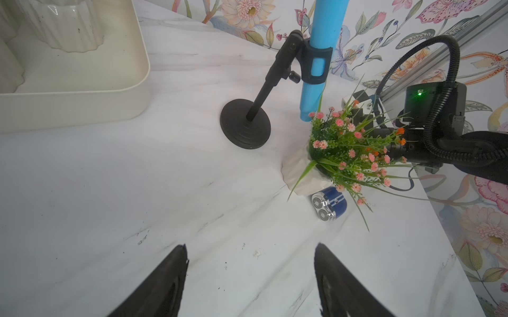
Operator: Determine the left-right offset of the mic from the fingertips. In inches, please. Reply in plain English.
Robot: The off-center distance of the mic from the gripper centerline is 3.3 inches to the right.
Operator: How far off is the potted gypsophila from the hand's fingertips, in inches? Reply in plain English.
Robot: The gap between the jaw tips and the potted gypsophila is about 8.3 inches.
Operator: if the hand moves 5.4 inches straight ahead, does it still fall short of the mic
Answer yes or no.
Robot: yes
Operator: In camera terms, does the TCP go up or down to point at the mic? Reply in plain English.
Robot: To be aimed dead at the mic, I should move in my camera view up.
